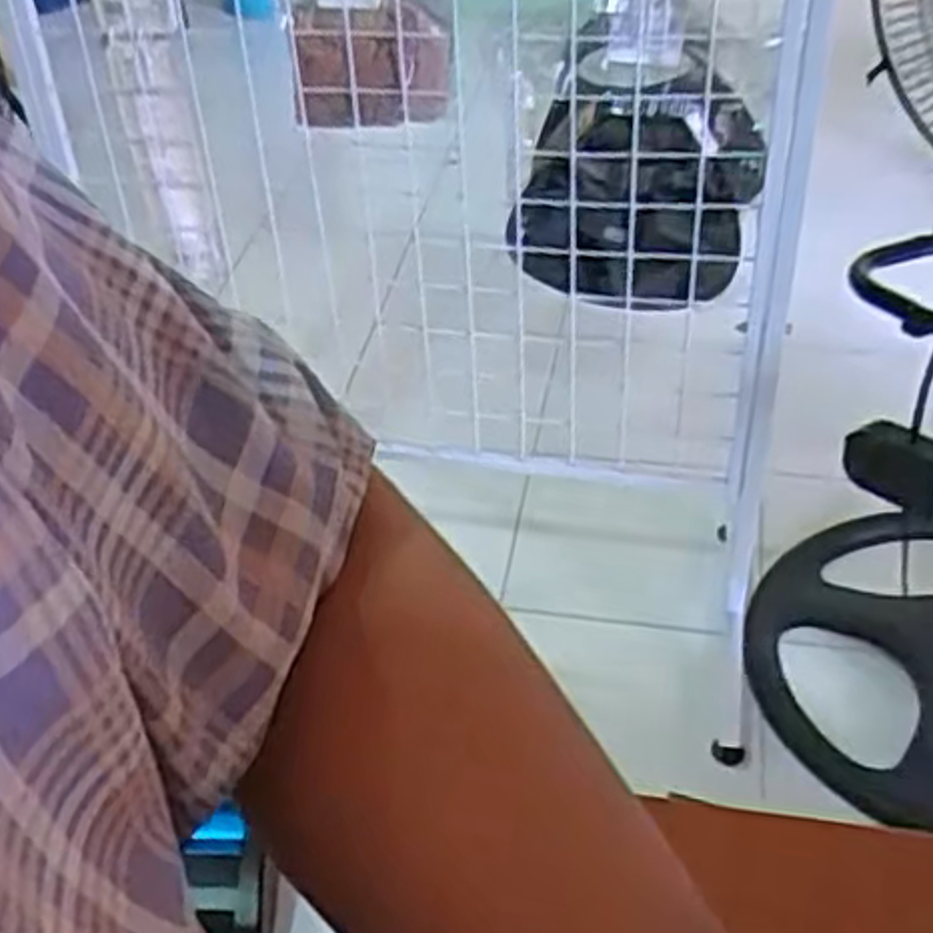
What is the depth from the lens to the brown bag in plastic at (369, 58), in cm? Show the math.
Edges: (293, 66), (451, 66)
Real size across the line of sight ≈ 13.9 cm
Size in the image = 451 - 293 = 158 px
Focal length ≈ 1180 px
Depth = focal length · real size / size in the image = 1180 · 13.9 / 158 = 103.8 cm
